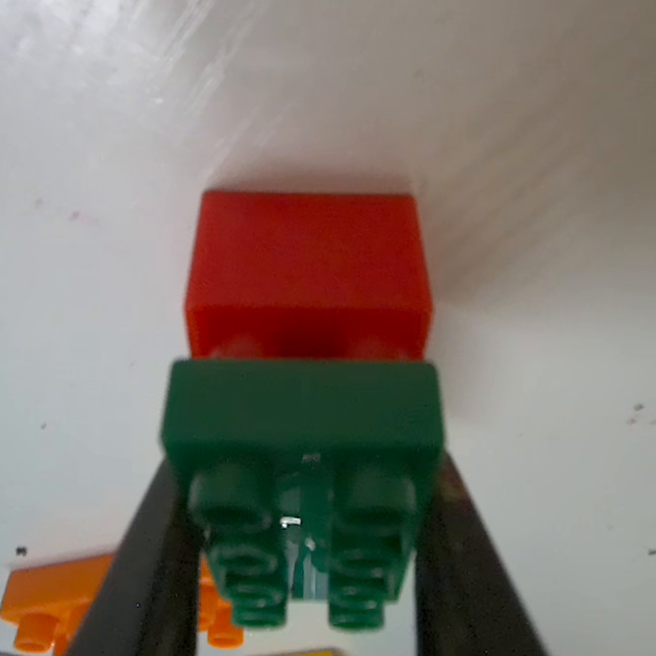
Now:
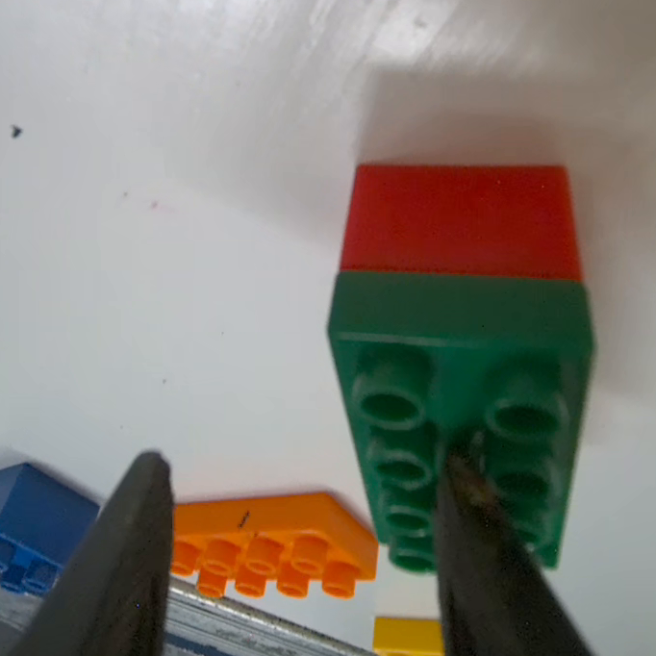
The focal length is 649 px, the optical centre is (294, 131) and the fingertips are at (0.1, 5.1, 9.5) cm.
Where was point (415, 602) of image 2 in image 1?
[291, 640]
